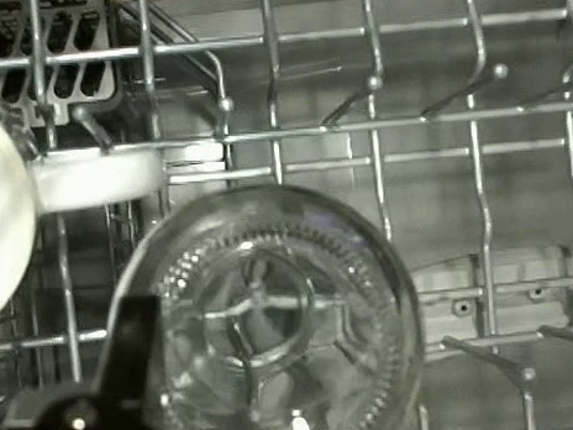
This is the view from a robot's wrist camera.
What depth does the camera see the surface at (77, 195) at?
around 26.6 centimeters

Tell me how far into the scene the surface at (319, 418) sits, measured from the camera.
around 20.4 centimeters

Tell me the distance from the viewpoint to the surface at (200, 11).
around 73.4 centimeters

How far into the scene is the surface at (503, 200), counting from the camera?
around 77.3 centimeters

What is the true 3D distance from the surface at (387, 381) to the surface at (87, 9)?
around 39.4 centimeters

Compute the depth of the surface at (87, 9) in camera coordinates.
around 53.6 centimeters

How far from the camera would you say the surface at (387, 381) is?
around 20.5 centimeters

How far is the surface at (293, 347) from where the picture was taken?
around 20.8 centimeters

